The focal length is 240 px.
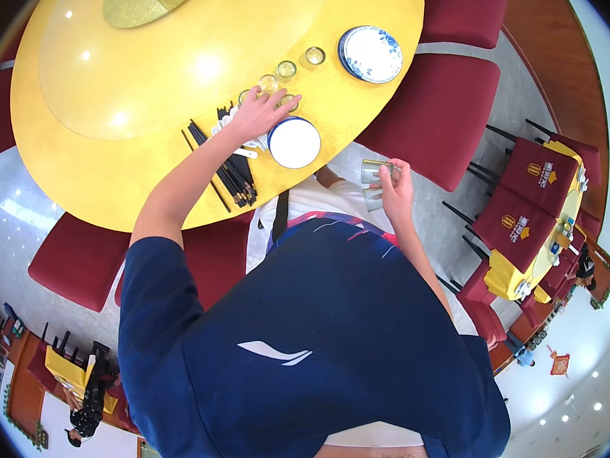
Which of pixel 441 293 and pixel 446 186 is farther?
pixel 446 186

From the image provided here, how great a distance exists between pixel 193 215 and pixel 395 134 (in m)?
0.629

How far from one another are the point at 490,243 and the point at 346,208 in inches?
55.25

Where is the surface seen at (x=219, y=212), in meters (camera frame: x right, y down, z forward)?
(-0.243, -0.049, 0.644)

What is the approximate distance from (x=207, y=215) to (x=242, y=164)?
18.3 cm

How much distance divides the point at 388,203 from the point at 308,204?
0.660 feet

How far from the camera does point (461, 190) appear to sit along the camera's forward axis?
1.671m

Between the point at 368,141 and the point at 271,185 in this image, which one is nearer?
the point at 271,185

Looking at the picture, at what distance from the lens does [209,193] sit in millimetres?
603

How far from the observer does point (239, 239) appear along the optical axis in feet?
2.930

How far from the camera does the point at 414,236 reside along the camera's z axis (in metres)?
0.433

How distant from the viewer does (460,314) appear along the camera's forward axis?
294.7 cm

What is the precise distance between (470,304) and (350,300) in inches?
88.23

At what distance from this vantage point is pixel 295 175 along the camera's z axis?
2.063 ft

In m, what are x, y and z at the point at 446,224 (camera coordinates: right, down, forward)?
(1.250, -0.044, 1.827)

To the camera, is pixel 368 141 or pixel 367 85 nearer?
pixel 367 85

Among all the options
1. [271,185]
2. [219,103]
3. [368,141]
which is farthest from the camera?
[368,141]

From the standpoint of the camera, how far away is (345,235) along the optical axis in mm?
381

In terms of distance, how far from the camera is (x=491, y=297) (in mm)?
1999

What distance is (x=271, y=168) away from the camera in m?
0.616

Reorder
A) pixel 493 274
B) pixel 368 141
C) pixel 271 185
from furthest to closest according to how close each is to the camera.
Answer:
1. pixel 493 274
2. pixel 368 141
3. pixel 271 185

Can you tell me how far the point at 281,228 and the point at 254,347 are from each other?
0.331 meters

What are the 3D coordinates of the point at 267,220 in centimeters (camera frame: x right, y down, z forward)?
(-9.7, -2.3, 60.4)
